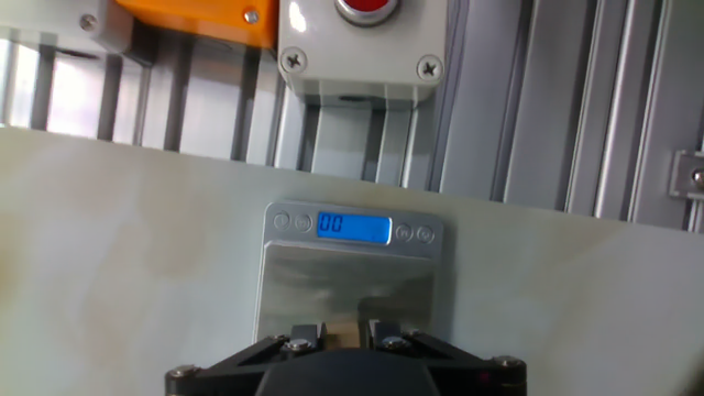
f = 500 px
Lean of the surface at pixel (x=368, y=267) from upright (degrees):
89 degrees
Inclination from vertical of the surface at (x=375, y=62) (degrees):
84 degrees
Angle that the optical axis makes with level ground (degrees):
88 degrees
